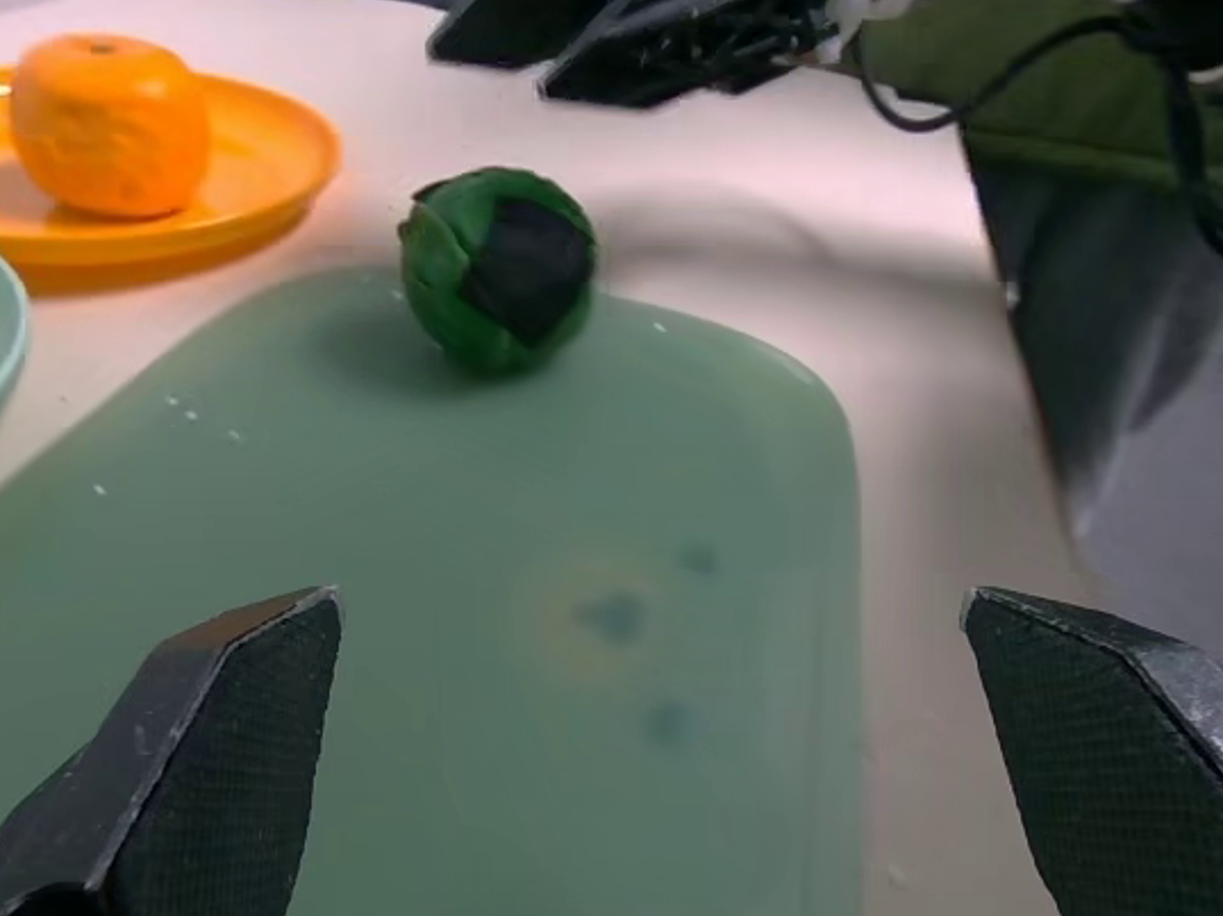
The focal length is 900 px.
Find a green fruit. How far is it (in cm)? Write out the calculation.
Position in the image: (496, 242)
Opposite edges: (403, 280), (593, 262)
Size in the image = sqrt((593 - 403)^2 + (280 - 262)^2) = 191 px
Physical size ≈ 5.6 cm
Depth = focal length * physical size / size in the image = 900 * 5.6 / 191 = 26.4 cm
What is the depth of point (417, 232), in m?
0.261
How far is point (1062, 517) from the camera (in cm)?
26.9
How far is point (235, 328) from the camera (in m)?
0.292
